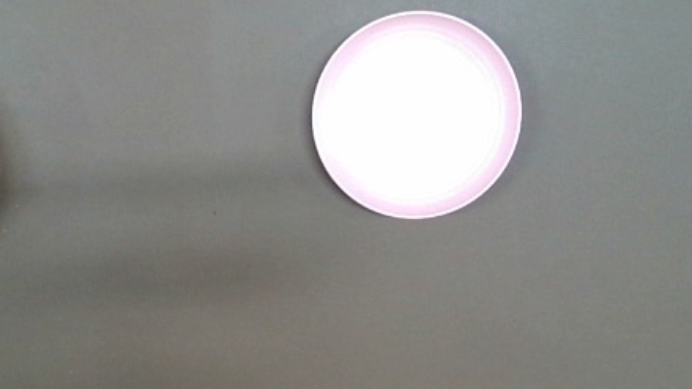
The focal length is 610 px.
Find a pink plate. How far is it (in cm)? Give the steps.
Pixel: (418, 114)
Edge pixels: (341, 190), (492, 39)
Span in pixels = sqrt((492 - 341)^2 + (190 - 39)^2) = 214 px
Physical span: about 19.8 cm
Distance from the camera = focal length * physical span / span in pixels = 610 * 19.8 / 214 = 56.4 cm
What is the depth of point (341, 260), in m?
0.631
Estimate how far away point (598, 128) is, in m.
0.588
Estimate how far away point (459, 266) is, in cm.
62.2
